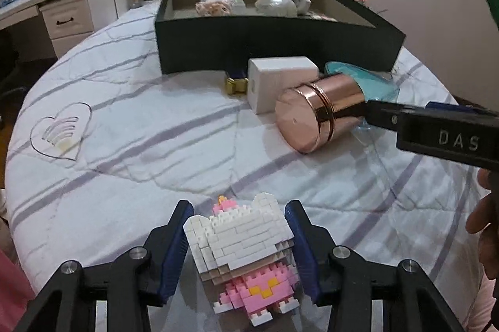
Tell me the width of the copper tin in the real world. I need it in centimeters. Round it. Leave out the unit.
4
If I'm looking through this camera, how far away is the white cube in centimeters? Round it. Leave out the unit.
16
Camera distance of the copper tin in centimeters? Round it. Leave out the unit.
14
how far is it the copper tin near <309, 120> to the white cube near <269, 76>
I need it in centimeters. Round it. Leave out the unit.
4
